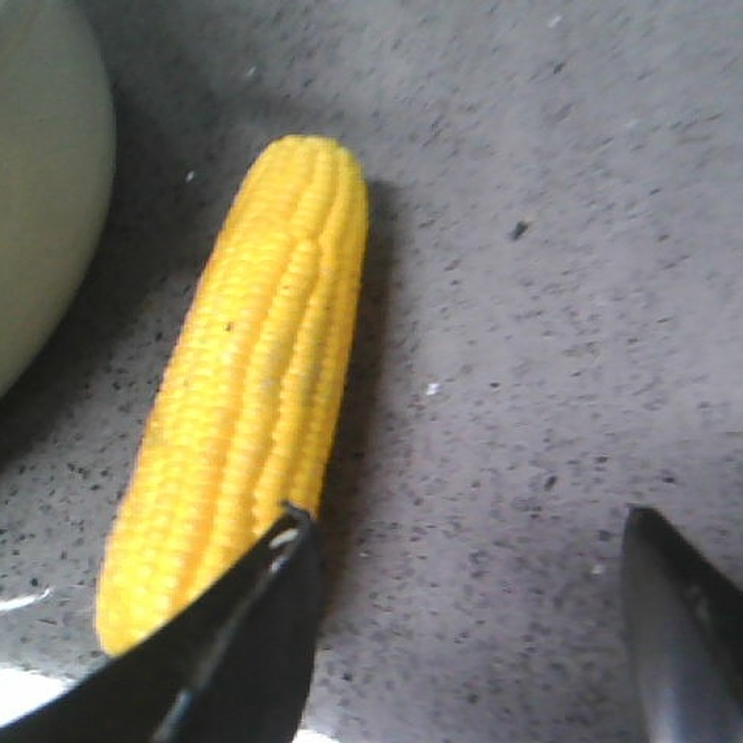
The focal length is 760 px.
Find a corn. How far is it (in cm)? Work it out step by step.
Location: (240, 426)
Endpoints: (163, 378), (331, 433)
Size in the image = √((331 - 163)² + (433 - 378)²) = 177 px
True size ≈ 4.5 cm
Distance from the camera = focal length × true size / size in the image = 760 × 4.5 / 177 = 19.3 cm
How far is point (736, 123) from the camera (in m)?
0.266
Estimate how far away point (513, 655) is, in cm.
20.6
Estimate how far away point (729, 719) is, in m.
0.068
